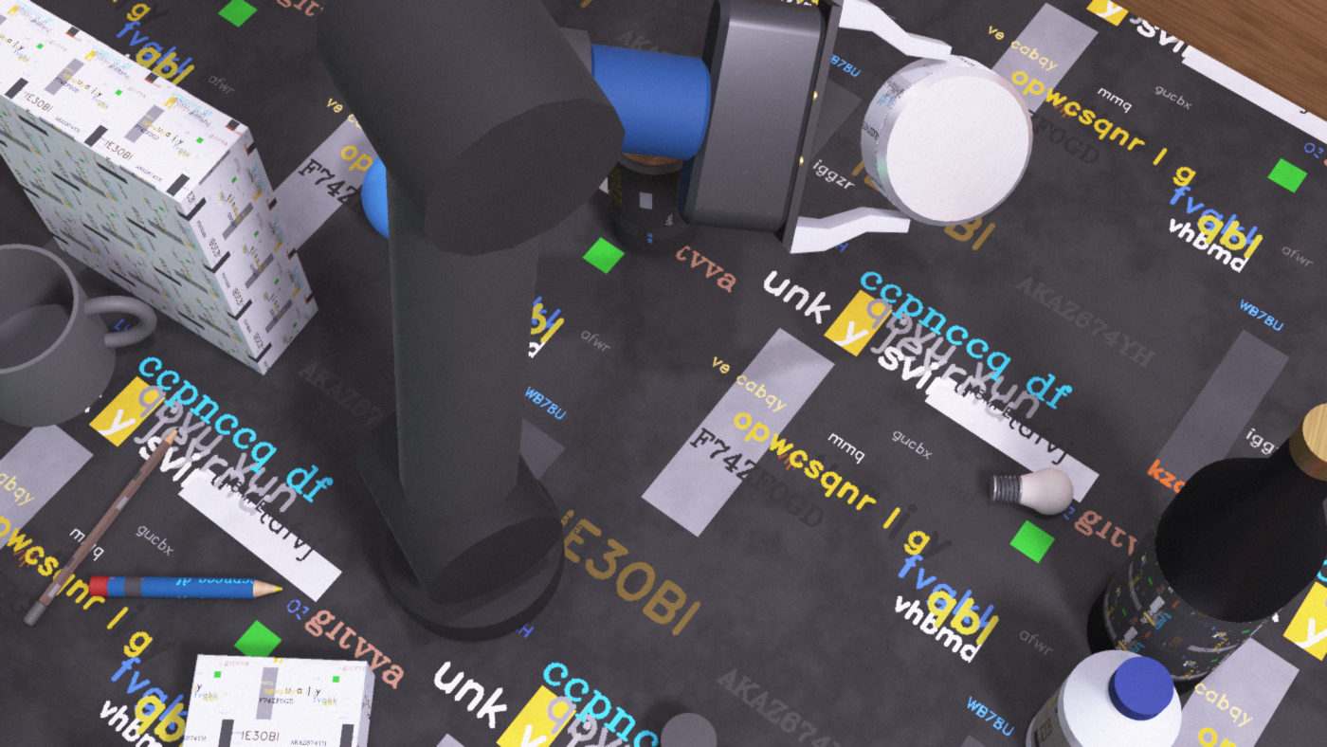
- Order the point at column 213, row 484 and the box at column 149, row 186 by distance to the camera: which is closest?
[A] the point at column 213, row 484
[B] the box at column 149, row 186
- B
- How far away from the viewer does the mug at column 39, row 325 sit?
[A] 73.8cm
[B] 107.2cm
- B
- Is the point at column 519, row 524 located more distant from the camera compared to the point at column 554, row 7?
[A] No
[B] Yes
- A
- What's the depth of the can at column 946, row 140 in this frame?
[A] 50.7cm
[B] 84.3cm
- B
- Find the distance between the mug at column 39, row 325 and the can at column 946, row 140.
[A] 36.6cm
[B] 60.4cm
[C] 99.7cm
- B
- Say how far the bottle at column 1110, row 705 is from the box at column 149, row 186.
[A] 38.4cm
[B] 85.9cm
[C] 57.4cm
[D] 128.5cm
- C
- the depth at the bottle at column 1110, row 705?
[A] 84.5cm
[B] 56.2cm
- A
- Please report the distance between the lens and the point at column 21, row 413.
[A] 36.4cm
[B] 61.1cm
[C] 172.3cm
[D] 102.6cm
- D
